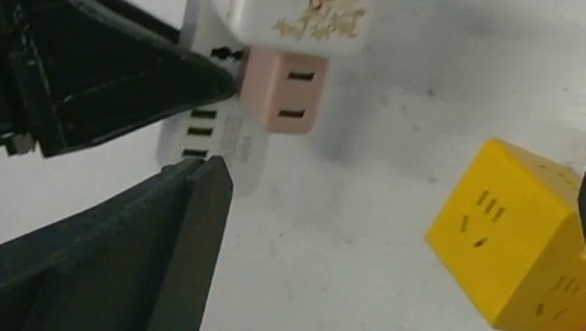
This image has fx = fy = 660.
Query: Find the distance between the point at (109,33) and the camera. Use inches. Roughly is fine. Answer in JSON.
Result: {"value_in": 11}
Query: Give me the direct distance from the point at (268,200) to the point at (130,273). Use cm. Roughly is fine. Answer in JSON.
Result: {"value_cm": 35}
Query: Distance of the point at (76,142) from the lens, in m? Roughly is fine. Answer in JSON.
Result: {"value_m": 0.30}
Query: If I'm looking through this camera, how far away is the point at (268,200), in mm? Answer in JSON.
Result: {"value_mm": 458}
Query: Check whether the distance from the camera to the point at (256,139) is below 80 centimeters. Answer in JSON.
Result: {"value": true}
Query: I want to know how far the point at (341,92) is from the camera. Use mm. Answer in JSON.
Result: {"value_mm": 419}
